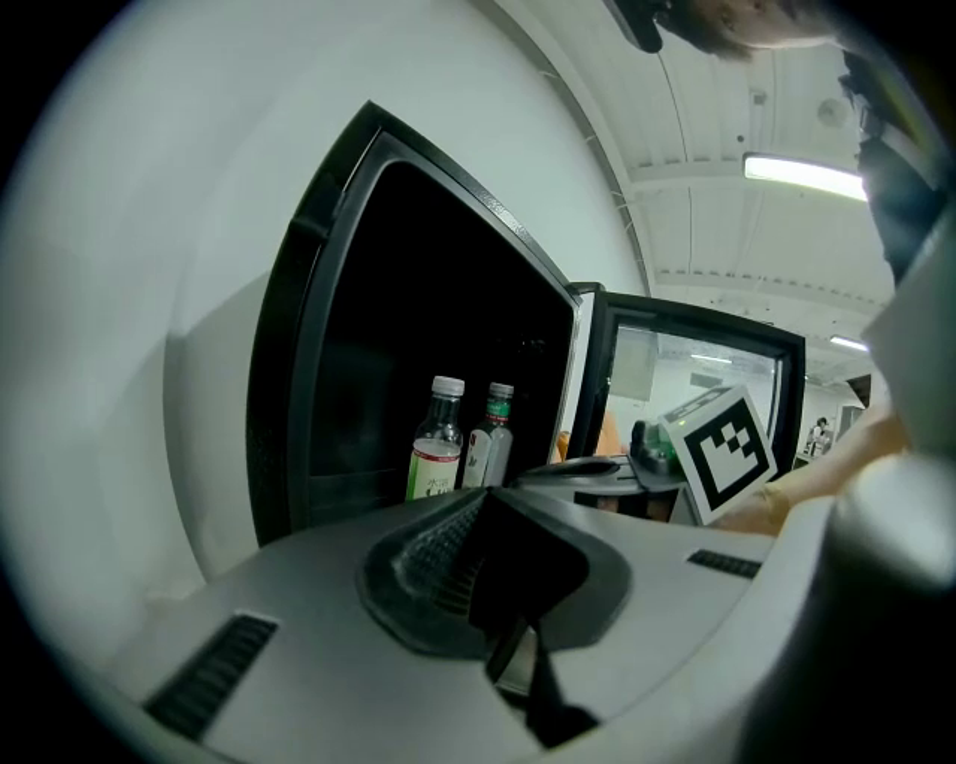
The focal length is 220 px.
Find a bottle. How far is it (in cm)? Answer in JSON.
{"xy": [436, 449], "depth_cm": 26.7}
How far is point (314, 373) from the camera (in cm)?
10.3
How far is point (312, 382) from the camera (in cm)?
10.3
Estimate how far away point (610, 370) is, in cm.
32.4
